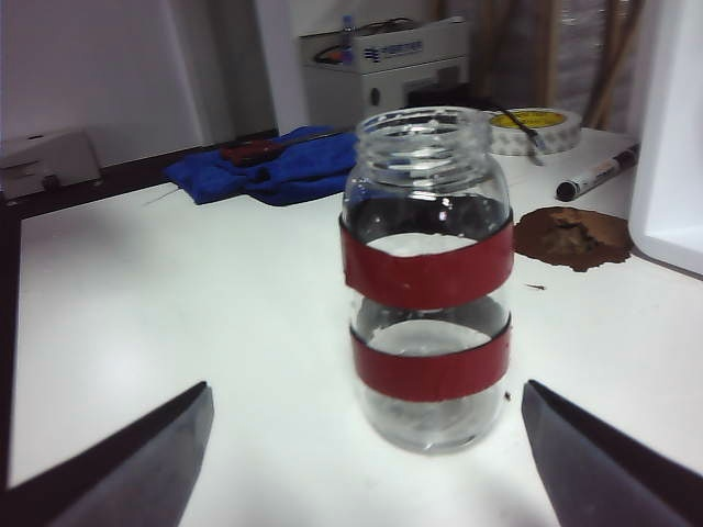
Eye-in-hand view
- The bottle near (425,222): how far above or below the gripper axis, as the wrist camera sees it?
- up: 1.3 centimeters
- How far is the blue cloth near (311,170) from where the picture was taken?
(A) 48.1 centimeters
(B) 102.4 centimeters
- A
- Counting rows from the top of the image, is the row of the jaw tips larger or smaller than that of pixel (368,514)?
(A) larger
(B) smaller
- B
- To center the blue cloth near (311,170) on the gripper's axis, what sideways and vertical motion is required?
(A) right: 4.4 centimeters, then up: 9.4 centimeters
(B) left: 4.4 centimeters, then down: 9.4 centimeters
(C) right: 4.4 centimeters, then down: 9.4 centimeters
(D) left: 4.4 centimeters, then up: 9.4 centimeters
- B
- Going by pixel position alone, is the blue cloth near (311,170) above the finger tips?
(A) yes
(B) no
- A
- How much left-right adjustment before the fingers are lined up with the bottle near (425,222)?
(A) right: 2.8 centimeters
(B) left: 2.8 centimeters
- A
